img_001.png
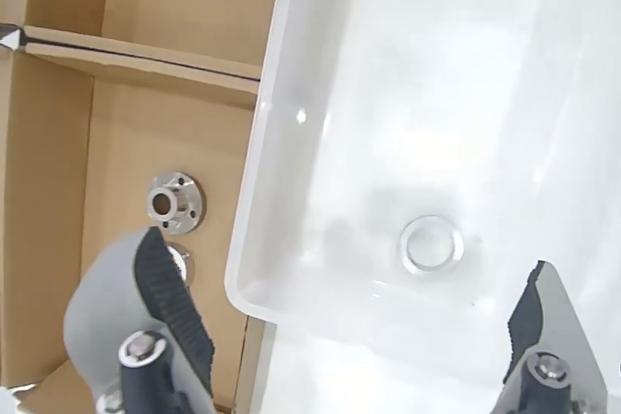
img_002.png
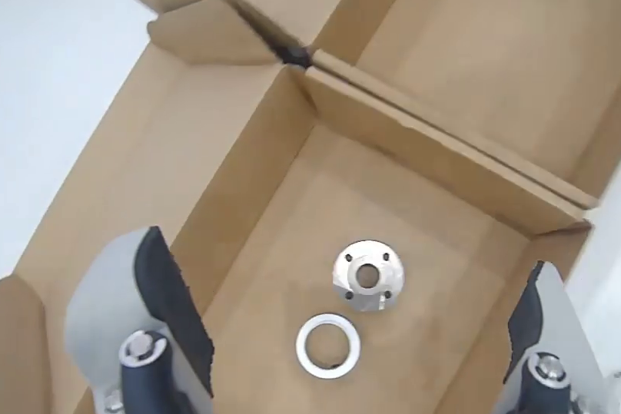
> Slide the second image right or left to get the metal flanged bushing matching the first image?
Left.
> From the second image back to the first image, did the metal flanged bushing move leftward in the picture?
Yes.
